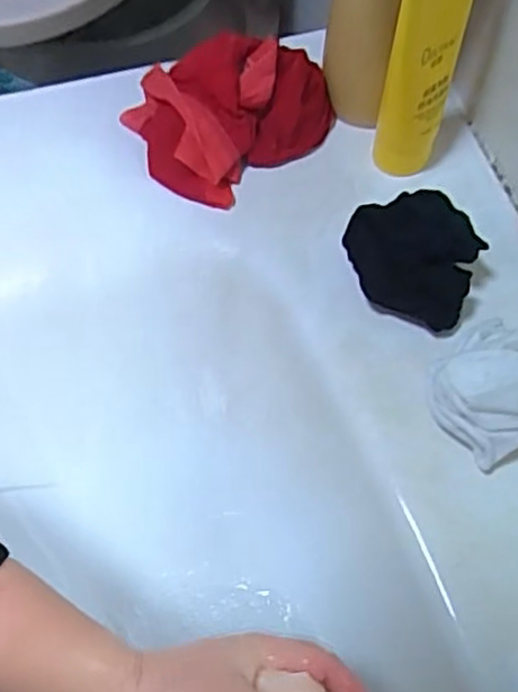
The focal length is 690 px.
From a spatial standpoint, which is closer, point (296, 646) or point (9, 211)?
point (296, 646)

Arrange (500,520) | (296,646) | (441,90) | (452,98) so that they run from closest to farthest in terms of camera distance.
1. (296,646)
2. (500,520)
3. (441,90)
4. (452,98)

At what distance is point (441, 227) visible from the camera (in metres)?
0.40

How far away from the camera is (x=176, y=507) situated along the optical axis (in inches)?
17.85

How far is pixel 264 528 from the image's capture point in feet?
1.48

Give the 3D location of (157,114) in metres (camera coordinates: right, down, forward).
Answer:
(-0.068, -0.148, 0.484)

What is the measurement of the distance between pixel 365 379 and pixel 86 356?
182mm

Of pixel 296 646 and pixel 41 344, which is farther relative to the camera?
pixel 41 344

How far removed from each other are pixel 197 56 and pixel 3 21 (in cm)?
17.4

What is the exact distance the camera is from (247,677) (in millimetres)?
293

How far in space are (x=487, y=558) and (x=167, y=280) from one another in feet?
0.86

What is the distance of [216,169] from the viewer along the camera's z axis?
18.53 inches

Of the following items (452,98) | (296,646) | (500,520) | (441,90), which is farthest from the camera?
(452,98)

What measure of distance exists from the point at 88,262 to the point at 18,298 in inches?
2.02

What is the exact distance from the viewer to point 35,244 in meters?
0.47

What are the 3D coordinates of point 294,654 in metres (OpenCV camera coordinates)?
(0.017, 0.148, 0.313)

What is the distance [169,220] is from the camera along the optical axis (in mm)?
477

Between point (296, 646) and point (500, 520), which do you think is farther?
point (500, 520)

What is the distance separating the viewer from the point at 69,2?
0.57 meters

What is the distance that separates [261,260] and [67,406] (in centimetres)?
15.9

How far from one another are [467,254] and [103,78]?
28.6 cm

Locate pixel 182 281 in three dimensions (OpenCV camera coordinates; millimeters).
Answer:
(-51, -40, 467)

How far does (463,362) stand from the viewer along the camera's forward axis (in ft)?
1.20
